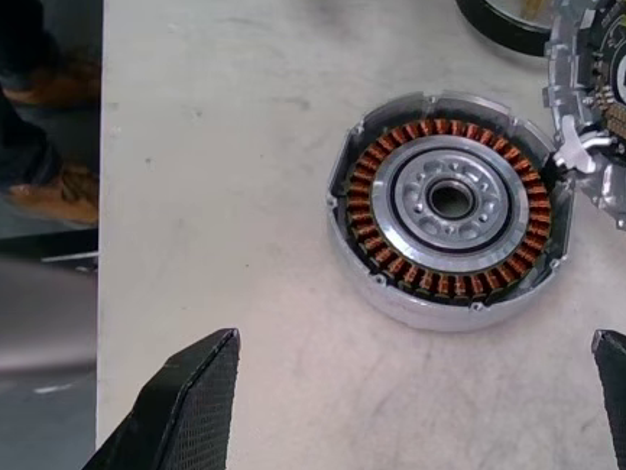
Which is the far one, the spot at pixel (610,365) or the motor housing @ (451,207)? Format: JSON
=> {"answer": "motor housing @ (451,207)"}
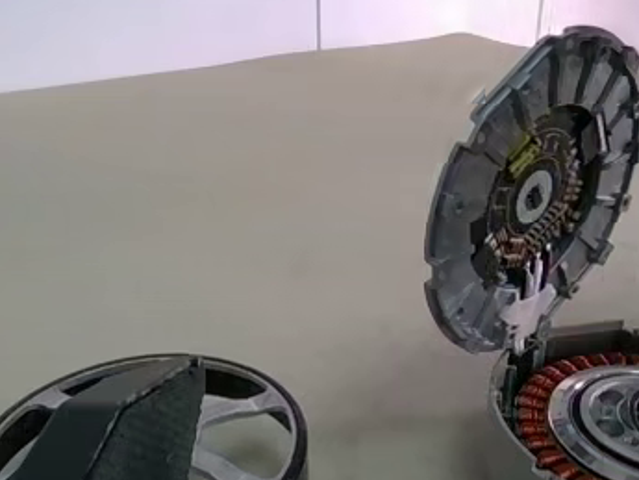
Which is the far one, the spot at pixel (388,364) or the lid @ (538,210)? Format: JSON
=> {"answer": "spot at pixel (388,364)"}
